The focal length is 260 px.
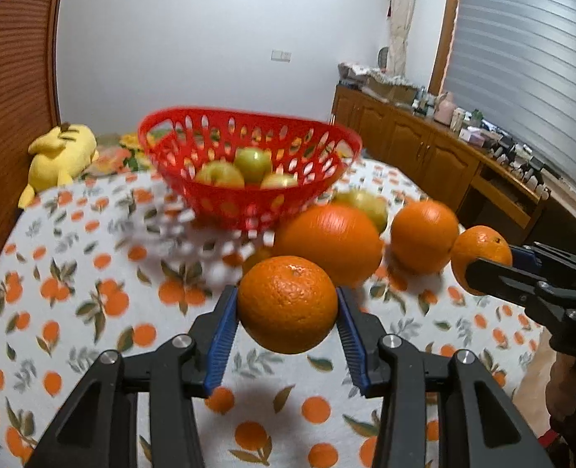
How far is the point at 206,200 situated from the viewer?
206 millimetres

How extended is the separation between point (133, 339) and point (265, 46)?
2198 mm

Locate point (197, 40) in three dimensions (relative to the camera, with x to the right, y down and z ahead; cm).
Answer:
(-69.2, -146.0, 144.9)

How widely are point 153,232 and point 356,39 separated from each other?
2.514m

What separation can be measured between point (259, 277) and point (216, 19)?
214.0cm

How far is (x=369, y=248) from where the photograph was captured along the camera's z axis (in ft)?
0.635

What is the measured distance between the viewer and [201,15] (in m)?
1.313

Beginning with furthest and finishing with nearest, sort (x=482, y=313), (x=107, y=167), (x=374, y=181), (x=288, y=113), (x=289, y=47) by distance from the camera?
(x=288, y=113) > (x=289, y=47) > (x=107, y=167) > (x=374, y=181) > (x=482, y=313)

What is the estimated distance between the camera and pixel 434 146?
1.321m

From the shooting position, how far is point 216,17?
53.75 inches

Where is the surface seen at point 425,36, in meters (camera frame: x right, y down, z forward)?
(1.149, -1.629, 1.419)

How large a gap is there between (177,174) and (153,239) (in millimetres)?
100

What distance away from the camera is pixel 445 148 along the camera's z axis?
125.0 centimetres

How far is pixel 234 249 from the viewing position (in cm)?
25.7

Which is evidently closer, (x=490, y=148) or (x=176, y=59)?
(x=490, y=148)

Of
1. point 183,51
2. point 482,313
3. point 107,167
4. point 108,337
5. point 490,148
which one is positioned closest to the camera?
point 108,337

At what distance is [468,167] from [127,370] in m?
1.551

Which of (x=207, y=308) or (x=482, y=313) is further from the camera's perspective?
(x=482, y=313)

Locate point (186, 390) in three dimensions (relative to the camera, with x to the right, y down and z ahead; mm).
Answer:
(-31, 49, 64)

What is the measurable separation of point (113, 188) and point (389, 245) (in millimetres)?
386

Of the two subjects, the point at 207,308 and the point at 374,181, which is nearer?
the point at 207,308

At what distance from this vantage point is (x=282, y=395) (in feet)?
0.503

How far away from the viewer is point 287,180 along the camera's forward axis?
0.927 feet
